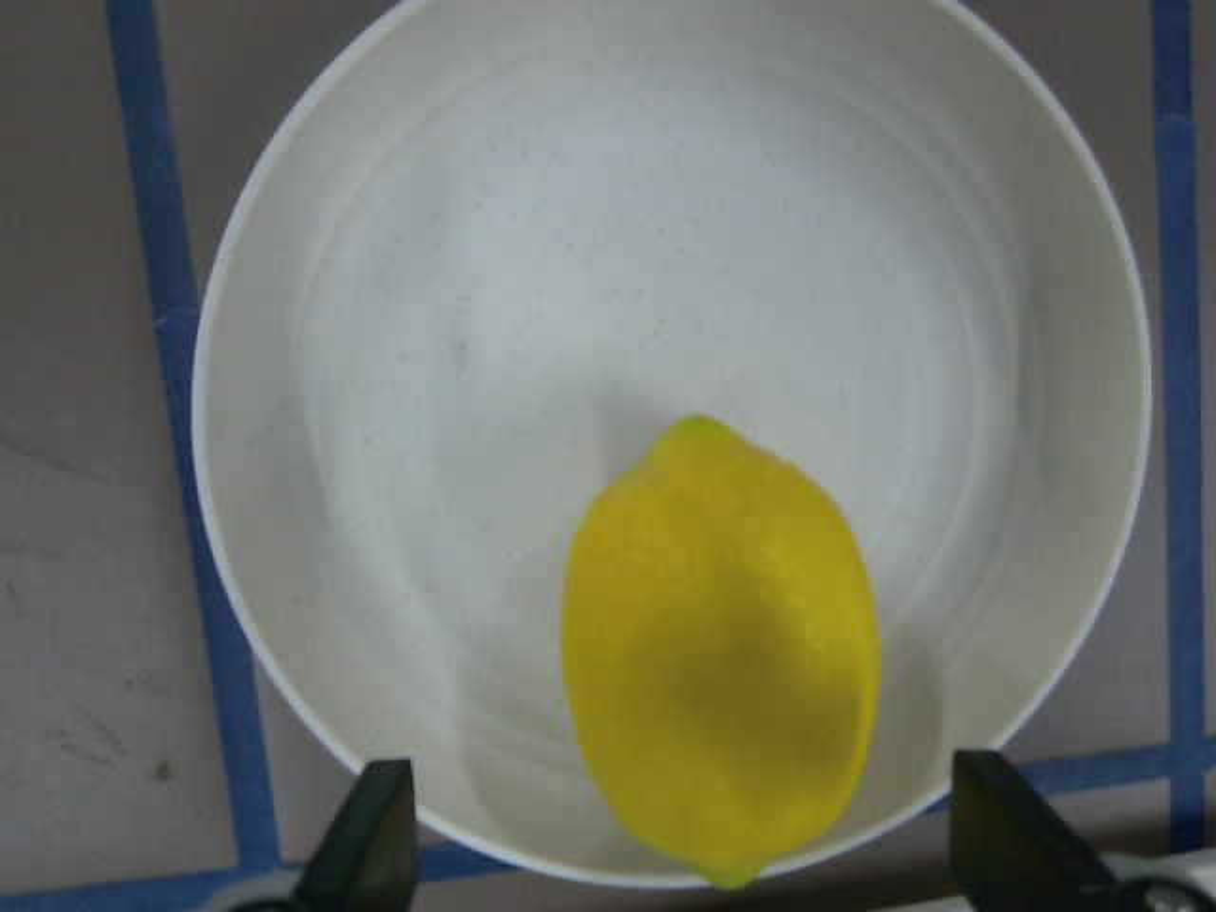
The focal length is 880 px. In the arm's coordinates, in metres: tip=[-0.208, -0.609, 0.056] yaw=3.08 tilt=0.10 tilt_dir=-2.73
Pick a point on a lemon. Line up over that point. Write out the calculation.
Lemon: pixel (722, 645)
Where the gripper would land: (676, 774)
Error right in the picture ≈ 0.008 m
Error up in the picture ≈ 0.025 m
Picture right, in the arm's axes = (cos(yaw), sin(yaw)) = (cos(3.08), sin(3.08)) = (-0.998, 0.062)
Picture up, in the arm's axes = (-sin(yaw), cos(yaw)) = (-0.062, -0.998)
Move = error right × picture right + error up × picture up = 0.008 × (-0.998, 0.062) + 0.025 × (-0.062, -0.998) = (-0.010, -0.024) m
New position = tip + move = (-0.208, -0.609) + (-0.010, -0.024) = (-0.218, -0.633) m
Length of the move = √((-0.010)² + (-0.024)²) = 0.026 m
Already lined up (within 0.02 m)? 0.026 ≥ 0.02, so no
